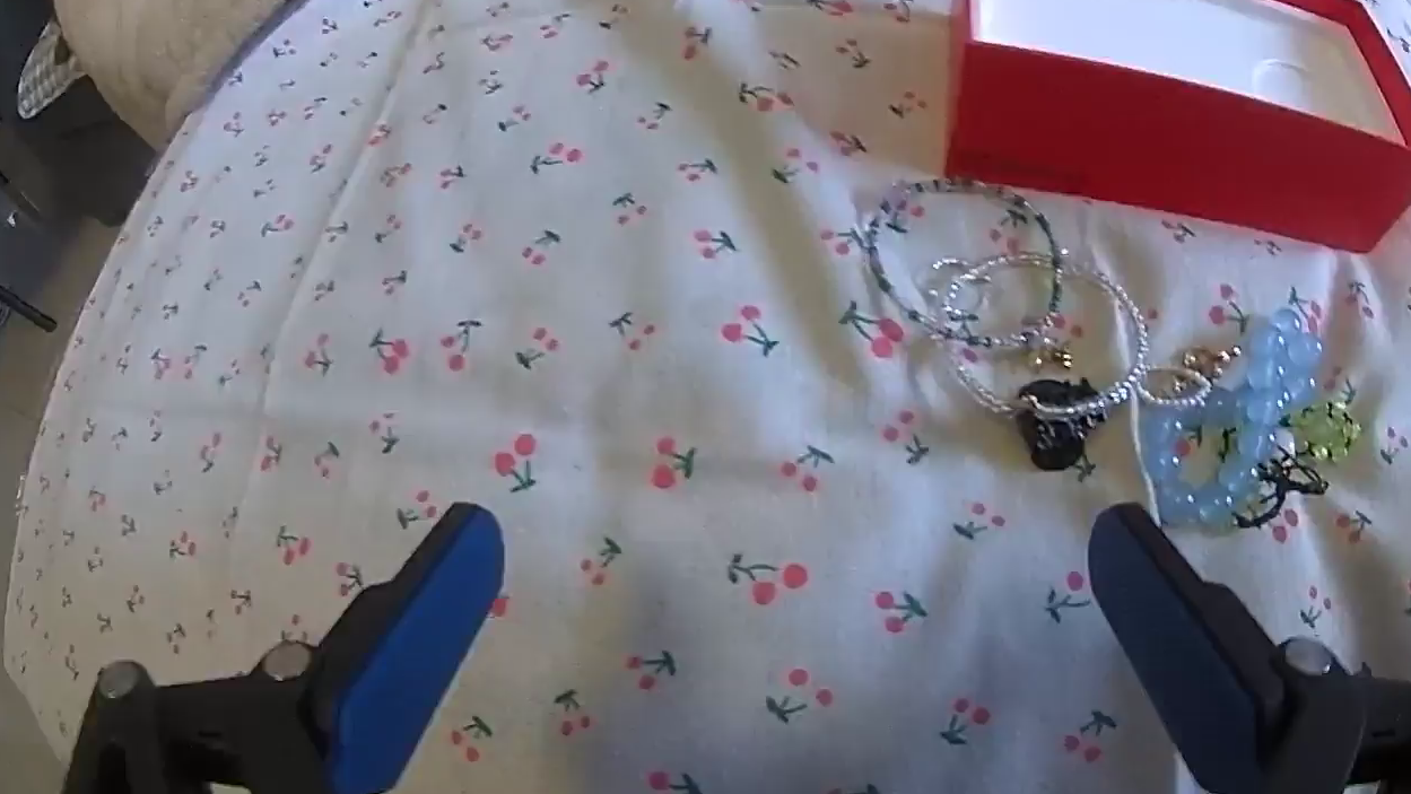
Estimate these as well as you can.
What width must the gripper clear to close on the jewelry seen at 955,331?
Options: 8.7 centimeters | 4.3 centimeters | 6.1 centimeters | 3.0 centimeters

6.1 centimeters

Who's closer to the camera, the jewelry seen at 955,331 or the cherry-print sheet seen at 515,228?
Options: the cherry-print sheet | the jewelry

the jewelry

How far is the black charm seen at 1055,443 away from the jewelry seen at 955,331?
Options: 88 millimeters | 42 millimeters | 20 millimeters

42 millimeters

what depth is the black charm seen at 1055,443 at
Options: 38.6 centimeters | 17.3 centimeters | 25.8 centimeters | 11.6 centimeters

17.3 centimeters

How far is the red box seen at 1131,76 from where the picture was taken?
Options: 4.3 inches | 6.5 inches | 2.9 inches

6.5 inches

